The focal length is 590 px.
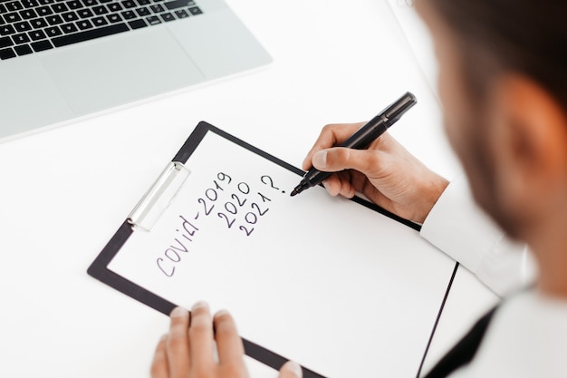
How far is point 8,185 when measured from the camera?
0.62 meters

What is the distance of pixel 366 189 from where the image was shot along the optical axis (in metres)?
0.72

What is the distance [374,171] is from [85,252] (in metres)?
0.32

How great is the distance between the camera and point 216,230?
2.07ft

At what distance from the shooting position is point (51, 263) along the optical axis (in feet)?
1.89

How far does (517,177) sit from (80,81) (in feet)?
1.78

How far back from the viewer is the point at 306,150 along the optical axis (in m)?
0.74

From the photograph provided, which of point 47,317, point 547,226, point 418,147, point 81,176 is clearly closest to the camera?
point 547,226

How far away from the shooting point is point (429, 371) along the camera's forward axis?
1.96 ft

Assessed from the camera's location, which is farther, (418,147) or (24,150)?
(418,147)

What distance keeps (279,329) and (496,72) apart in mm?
354

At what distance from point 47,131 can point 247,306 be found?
0.30m

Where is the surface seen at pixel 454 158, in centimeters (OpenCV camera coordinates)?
(12, -2, 41)

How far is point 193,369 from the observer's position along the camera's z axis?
0.53 m

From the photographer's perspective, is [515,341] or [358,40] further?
[358,40]

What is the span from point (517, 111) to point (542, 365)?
389 millimetres

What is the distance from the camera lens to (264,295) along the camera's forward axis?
0.60 m

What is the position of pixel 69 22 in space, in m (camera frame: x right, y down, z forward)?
(-0.27, -0.21, 0.75)

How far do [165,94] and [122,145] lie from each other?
91 millimetres

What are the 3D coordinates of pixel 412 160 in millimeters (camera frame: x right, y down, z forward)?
(159, -35, 729)

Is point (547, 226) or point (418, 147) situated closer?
point (547, 226)

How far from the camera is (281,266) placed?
623 mm

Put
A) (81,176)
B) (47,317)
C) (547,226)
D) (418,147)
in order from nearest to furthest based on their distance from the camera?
(547,226)
(47,317)
(81,176)
(418,147)
